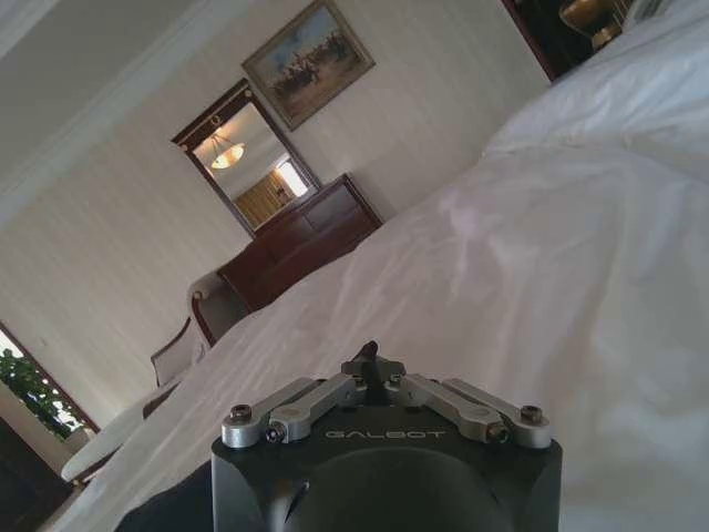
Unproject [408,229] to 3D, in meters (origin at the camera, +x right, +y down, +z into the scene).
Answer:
(0.141, -0.095, 1.047)

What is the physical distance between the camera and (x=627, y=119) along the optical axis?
0.657 meters

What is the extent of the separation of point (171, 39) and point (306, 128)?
1.169 m

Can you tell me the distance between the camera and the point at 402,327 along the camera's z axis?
51.5 centimetres

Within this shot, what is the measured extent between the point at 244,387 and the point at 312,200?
230.0cm

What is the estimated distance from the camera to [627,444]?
8.26 inches

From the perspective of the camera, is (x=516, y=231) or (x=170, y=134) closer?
(x=516, y=231)

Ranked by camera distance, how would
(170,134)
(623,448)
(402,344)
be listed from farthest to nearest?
(170,134) → (402,344) → (623,448)

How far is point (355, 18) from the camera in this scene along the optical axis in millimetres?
3098

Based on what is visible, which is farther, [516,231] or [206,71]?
[206,71]

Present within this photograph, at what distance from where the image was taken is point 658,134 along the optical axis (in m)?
0.552

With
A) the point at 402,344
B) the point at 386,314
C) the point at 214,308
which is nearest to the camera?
the point at 402,344

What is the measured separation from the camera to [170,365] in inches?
144.19

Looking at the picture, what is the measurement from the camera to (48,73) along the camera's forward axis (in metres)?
2.700

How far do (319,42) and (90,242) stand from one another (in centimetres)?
245.1

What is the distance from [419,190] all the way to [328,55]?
1.189 meters

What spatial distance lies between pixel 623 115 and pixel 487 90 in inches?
108.55

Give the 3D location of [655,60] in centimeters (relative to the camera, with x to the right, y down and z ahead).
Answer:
(43.0, -29.4, 60.7)

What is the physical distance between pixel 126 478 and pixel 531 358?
73.5 cm

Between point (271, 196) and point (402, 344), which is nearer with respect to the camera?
point (402, 344)

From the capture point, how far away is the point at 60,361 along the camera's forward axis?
3.851 m

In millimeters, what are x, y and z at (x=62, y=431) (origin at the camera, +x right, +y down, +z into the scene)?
(-3342, 1892, 5008)

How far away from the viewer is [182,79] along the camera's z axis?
3.263 metres
